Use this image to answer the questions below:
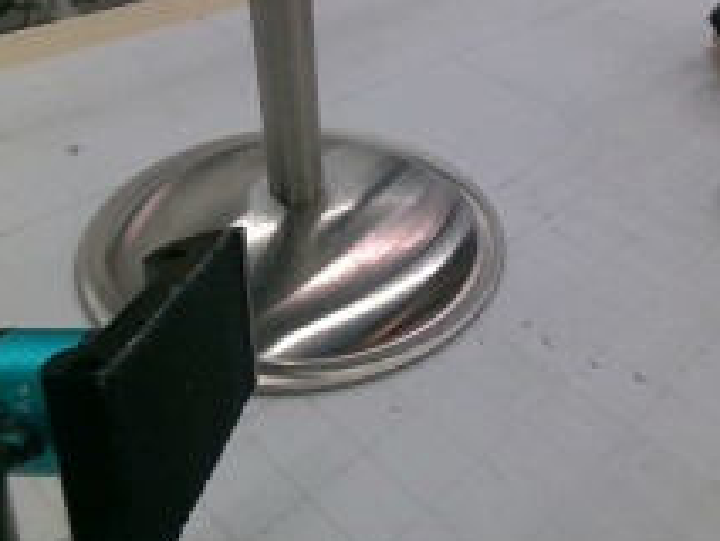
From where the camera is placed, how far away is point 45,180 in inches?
11.89

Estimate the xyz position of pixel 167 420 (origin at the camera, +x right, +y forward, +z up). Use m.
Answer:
(-0.020, 0.079, -0.015)

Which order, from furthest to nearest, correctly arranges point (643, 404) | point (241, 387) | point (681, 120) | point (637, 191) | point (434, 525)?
point (681, 120) > point (637, 191) > point (643, 404) > point (434, 525) > point (241, 387)

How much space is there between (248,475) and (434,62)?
262mm

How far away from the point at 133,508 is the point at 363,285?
0.567 feet

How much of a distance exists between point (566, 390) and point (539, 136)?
0.151 m

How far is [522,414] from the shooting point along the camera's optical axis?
8.27 inches

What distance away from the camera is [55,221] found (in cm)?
28.1

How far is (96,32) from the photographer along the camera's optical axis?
0.414 meters

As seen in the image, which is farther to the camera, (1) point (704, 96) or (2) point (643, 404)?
(1) point (704, 96)

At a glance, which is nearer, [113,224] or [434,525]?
[434,525]

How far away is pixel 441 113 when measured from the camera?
0.347 meters

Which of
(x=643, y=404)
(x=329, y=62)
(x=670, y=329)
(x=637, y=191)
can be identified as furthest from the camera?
(x=329, y=62)

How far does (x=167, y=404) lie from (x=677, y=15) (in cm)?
47.2

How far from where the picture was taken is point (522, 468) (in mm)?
196

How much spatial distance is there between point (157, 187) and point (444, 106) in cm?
14.1

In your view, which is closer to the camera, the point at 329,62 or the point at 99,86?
the point at 99,86

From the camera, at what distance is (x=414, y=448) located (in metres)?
0.202

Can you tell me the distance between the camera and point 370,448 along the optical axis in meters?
0.203

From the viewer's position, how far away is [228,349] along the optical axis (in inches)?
3.80

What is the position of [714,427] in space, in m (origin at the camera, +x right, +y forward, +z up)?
(0.103, 0.204, -0.046)

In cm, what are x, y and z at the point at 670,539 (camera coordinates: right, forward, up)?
(7.8, 17.9, -6.8)

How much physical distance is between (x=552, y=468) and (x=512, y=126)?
0.186 metres
